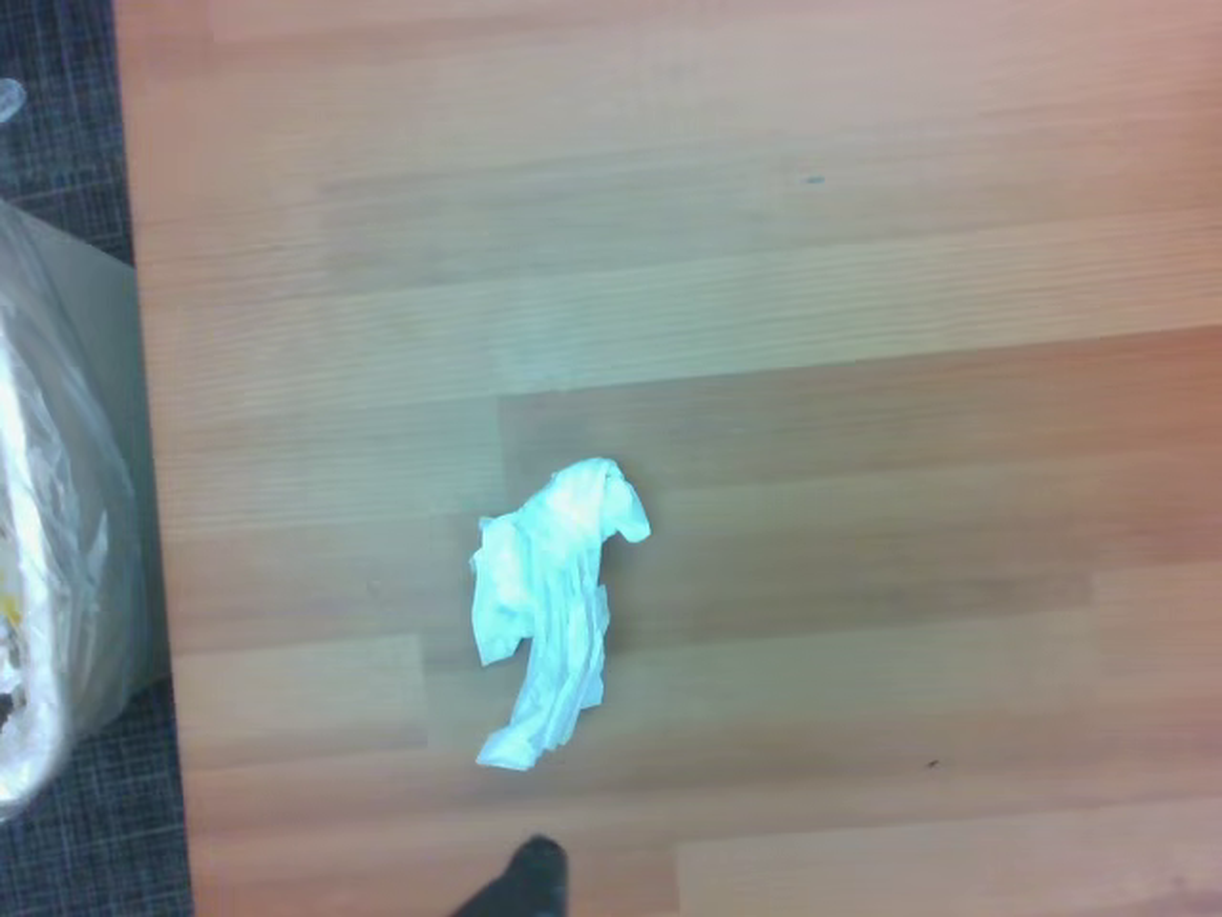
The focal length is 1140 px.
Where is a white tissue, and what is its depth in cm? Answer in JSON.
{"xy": [541, 593], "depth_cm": 42.3}
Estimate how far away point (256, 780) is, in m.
0.43
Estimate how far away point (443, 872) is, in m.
0.43
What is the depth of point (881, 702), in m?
0.43
